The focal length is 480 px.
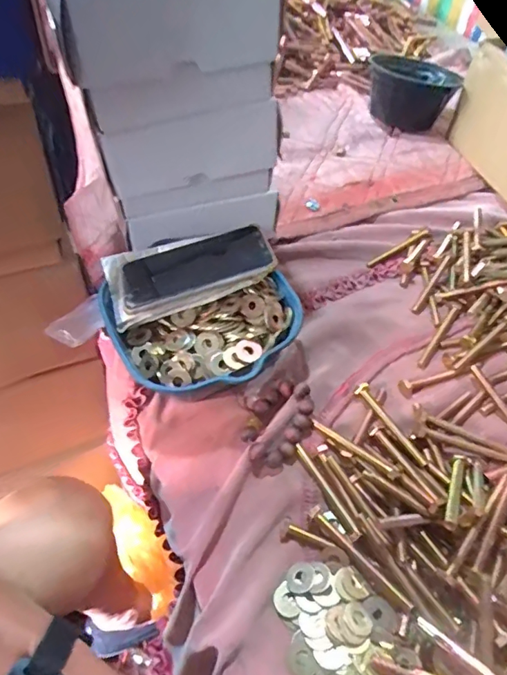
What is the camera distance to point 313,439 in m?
0.472

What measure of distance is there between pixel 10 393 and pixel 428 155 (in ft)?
2.379

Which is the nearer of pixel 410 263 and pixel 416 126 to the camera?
pixel 410 263

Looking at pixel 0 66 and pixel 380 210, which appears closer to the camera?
pixel 0 66

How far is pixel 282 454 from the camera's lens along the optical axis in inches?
18.02

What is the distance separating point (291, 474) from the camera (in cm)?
45.5

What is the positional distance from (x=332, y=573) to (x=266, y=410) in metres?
0.158

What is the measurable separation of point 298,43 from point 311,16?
8.4cm

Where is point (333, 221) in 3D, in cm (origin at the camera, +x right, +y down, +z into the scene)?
(11.3, -16.5, 68.0)

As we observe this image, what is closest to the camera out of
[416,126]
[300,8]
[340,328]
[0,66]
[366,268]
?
[0,66]

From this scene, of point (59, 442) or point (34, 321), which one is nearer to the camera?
point (34, 321)

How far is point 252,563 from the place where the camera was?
1.343 feet

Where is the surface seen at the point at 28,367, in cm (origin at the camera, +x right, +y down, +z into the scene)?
(-27.1, 3.6, 58.0)

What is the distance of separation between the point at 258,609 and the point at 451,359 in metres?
0.333

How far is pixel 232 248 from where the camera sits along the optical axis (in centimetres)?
55.8

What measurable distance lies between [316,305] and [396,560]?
0.985 ft

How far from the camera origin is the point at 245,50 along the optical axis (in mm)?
422

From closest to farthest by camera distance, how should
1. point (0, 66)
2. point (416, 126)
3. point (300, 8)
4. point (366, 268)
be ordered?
point (0, 66), point (366, 268), point (416, 126), point (300, 8)

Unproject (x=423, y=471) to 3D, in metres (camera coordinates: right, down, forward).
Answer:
(0.157, 0.124, 0.442)

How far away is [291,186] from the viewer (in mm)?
711

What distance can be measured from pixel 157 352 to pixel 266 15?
1.036 feet

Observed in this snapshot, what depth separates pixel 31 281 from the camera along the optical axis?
50.6 centimetres

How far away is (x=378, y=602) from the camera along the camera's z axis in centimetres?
38.8
